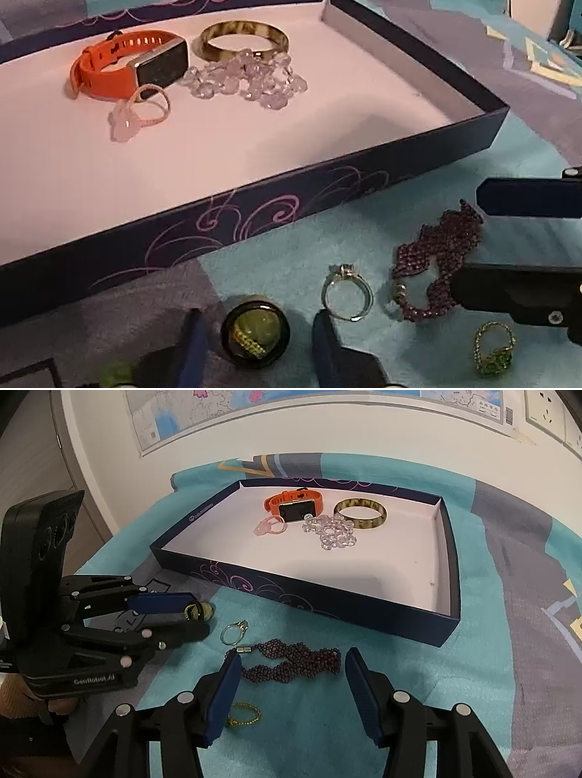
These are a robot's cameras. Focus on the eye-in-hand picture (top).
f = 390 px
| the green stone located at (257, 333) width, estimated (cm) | 2.3 |
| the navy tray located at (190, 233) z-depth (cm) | 13.1 |
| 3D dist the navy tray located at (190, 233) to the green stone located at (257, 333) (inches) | 1.6 |
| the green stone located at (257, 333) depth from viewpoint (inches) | 4.7 |
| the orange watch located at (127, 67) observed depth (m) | 0.186 |
